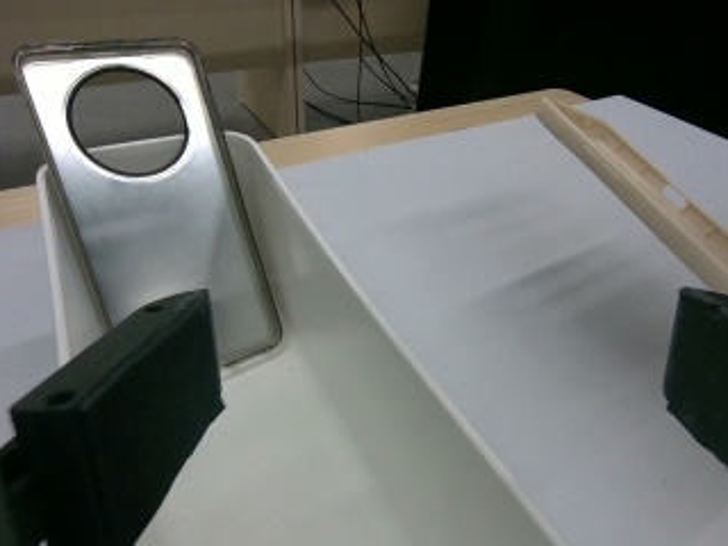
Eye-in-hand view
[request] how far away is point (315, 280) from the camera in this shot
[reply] Around 21.1 centimetres
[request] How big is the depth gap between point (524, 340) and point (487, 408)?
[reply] Around 3.9 centimetres
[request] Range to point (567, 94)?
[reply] Around 67.9 centimetres
